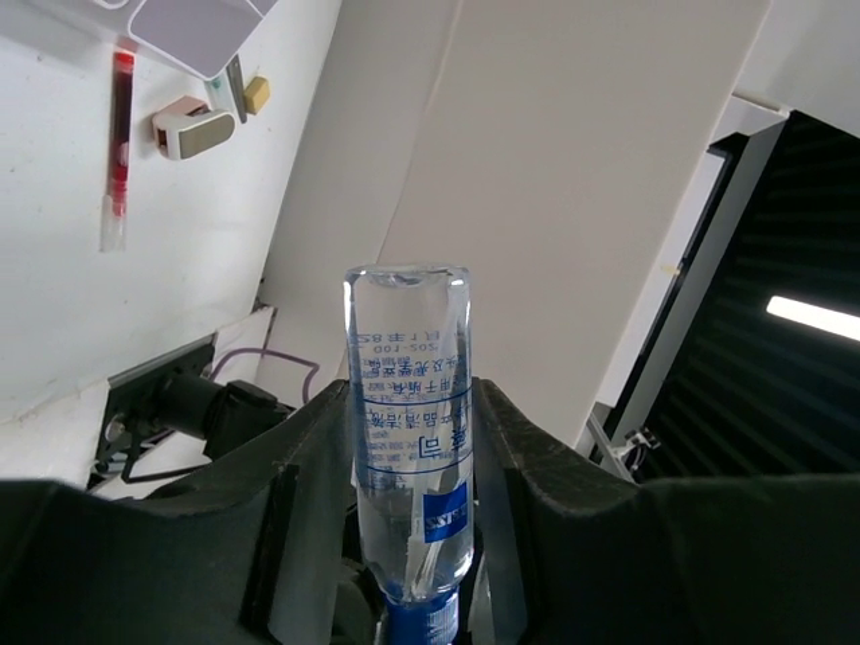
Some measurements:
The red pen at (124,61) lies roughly 13.3 inches from the fingertips.
